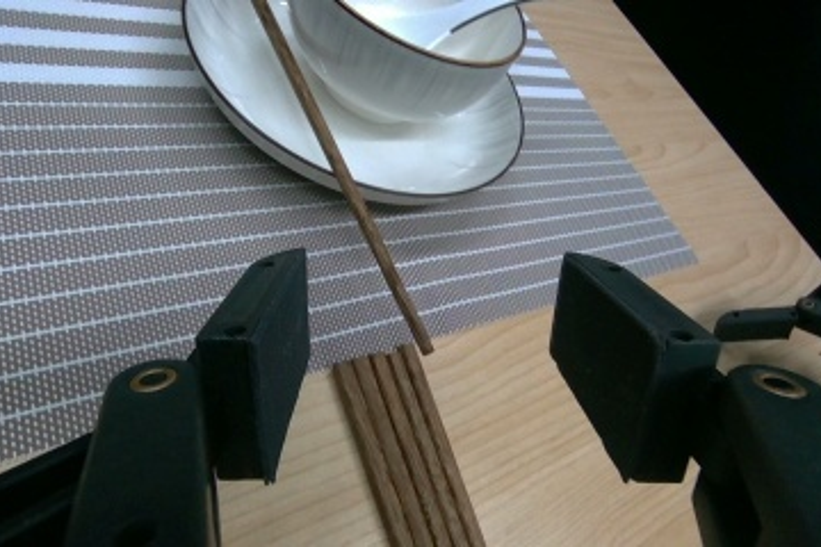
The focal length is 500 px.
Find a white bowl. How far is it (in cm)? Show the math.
Position in the image: (400, 83)
Edges: (306, 61), (514, 61)
Span in the image = 514 - 306 = 208 px
Physical span ≈ 9.3 cm
Distance = focal length · physical span / span in the image = 500 · 9.3 / 208 = 22.4 cm
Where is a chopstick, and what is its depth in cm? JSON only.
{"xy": [381, 381], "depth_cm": 19.5}
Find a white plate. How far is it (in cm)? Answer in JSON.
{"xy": [418, 165], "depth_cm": 26.1}
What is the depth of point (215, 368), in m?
0.07
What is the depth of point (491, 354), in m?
0.23
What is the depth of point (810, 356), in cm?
32.8
